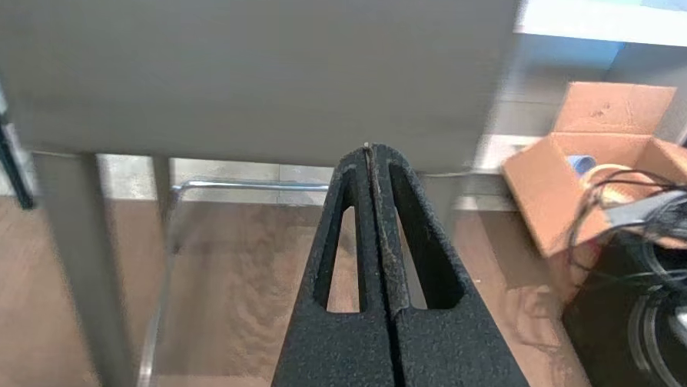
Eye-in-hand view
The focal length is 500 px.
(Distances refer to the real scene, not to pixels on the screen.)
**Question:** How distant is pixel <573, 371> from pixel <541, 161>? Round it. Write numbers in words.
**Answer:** seventeen inches

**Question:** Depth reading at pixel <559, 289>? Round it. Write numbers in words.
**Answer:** forty-two inches

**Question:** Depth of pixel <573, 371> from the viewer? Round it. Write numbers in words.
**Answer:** thirty-seven inches

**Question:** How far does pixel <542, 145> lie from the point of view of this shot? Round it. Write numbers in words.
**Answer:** forty-four inches

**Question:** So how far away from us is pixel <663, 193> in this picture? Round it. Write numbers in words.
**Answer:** forty-one inches

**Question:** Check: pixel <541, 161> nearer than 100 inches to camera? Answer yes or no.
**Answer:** yes

